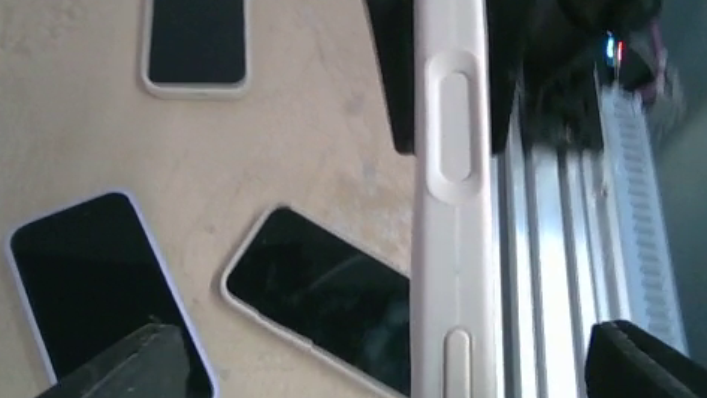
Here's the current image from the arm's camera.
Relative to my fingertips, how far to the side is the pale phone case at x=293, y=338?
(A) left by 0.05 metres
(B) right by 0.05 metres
A
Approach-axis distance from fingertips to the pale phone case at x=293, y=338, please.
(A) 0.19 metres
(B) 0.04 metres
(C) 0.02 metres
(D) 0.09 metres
A
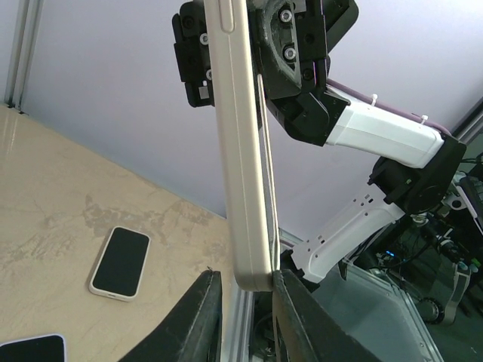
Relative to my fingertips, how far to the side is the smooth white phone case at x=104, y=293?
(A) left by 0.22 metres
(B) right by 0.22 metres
A
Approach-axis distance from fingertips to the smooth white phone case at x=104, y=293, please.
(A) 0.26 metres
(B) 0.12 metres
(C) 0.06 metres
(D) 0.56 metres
A
